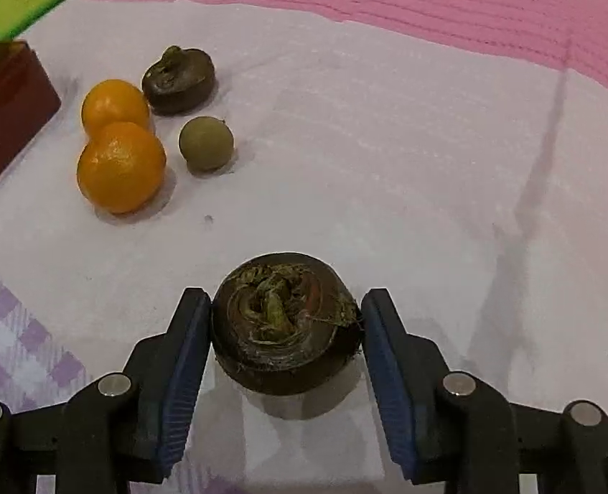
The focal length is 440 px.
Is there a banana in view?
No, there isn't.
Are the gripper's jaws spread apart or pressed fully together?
Spread apart, around a fruit.
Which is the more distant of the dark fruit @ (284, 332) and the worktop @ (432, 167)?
the worktop
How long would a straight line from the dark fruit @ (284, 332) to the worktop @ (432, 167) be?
10.9 cm
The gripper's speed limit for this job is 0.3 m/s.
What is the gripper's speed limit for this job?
0.3 m/s
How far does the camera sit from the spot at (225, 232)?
17.7 cm
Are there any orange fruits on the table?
Yes, there are two orange fruits on the table.
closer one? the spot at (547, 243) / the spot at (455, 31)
the spot at (547, 243)
